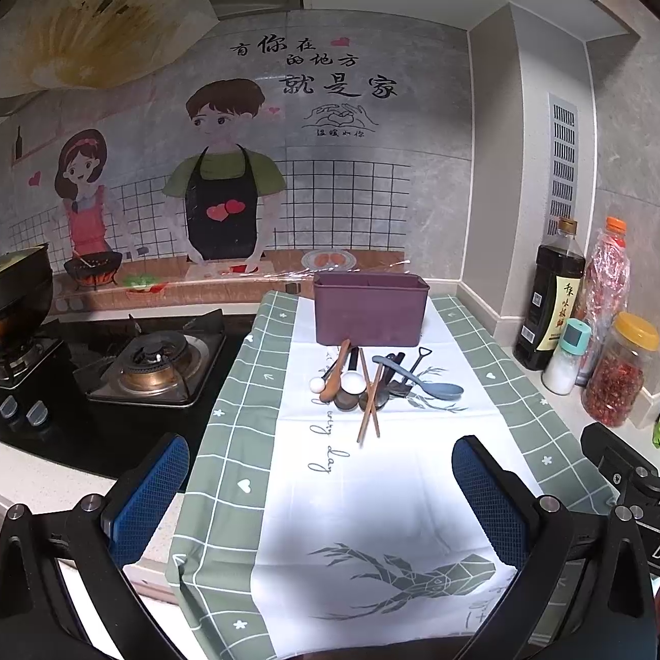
In terms of distance to the camera, which is greater: the green-and-white cloth at <307, 541> or the wooden spoon at <333, 386>?
=> The more distant is the wooden spoon.
Would a ruler show the purple utensil holder as wider than 70 mm? (Y/N)
=> Y
What distance separates the green-and-white cloth at <307, 541> from the wooden spoon at <333, 386>?
=> Close to 222 mm.
Please tell me whether the grey-blue spoon at <440, 390> or the purple utensil holder is farther from the camera.
=> The purple utensil holder is the farther one.
